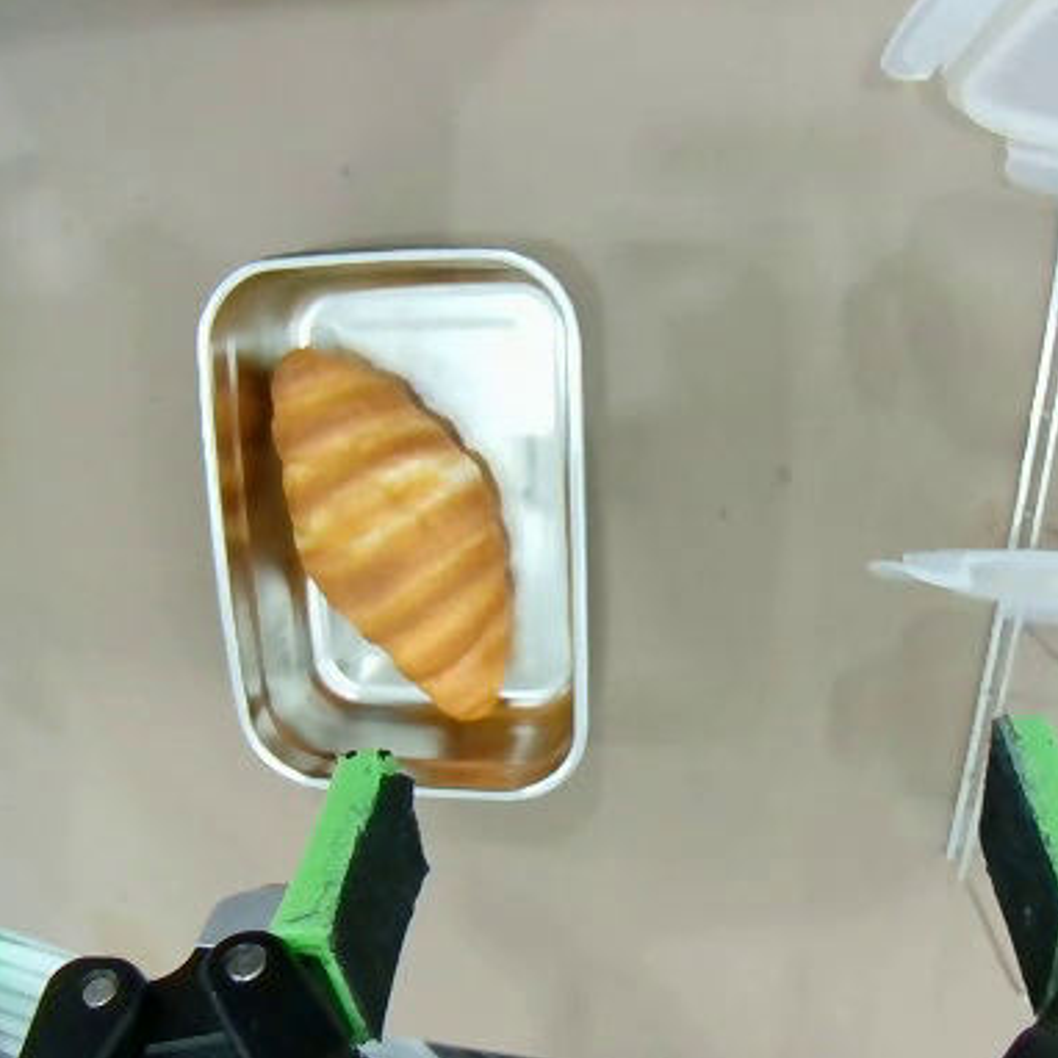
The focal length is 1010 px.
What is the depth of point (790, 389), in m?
0.355
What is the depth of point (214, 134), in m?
0.335
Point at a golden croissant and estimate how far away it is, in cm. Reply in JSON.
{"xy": [394, 510], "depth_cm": 32.7}
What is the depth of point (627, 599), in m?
0.377
